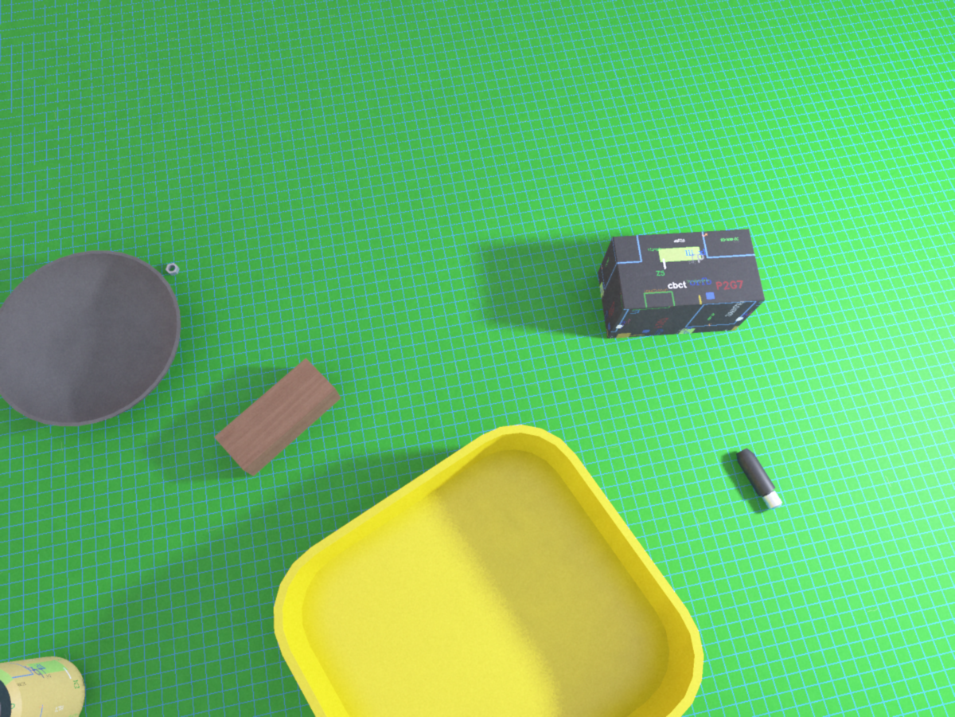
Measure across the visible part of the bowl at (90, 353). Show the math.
Actual size ~ 15.4 cm
Opposite edges: (90, 251), (90, 423)
Size in the image = 423 - 251 = 172 px
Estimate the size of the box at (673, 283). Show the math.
Actual size ~ 13.2 cm
Opposite edges: (600, 288), (759, 278)
Size in the image = sqrt((759 - 600)**2 + (288 - 278)**2) = 159 px
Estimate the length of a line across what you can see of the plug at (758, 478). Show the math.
Actual size ~ 5.3 cm
Opposite edges: (741, 451), (776, 507)
Size in the image = sqrt((776 - 741)**2 + (507 - 451)**2) = 66 px
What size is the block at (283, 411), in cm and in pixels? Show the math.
Actual size ~ 9.7 cm
Opposite edges: (232, 457), (323, 376)
Size in the image = sqrt((323 - 232)**2 + (457 - 376)**2) = 122 px
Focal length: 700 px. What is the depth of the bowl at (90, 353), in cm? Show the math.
Depth = focal length * actual size / size in the image = 700 * 15.4 / 172 = 62.7 cm
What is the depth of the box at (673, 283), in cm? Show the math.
Depth = focal length * actual size / size in the image = 700 * 13.2 / 159 = 58.1 cm
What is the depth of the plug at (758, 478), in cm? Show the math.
Depth = focal length * actual size / size in the image = 700 * 5.3 / 66 = 56.2 cm
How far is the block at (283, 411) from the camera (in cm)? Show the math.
Depth = focal length * actual size / size in the image = 700 * 9.7 / 122 = 55.7 cm
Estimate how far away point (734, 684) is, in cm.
55.0
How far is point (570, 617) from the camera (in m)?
0.56
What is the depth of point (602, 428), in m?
0.61
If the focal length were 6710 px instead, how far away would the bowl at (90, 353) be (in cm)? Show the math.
Depth = focal length * actual size / size in the image = 6710 * 15.4 / 172 = 600.8 cm
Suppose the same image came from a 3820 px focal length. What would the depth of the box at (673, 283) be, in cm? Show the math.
Depth = focal length * actual size / size in the image = 3820 * 13.2 / 159 = 317.1 cm
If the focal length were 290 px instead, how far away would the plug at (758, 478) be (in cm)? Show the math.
Depth = focal length * actual size / size in the image = 290 * 5.3 / 66 = 23.3 cm
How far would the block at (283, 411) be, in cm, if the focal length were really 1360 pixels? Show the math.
Depth = focal length * actual size / size in the image = 1360 * 9.7 / 122 = 108.1 cm
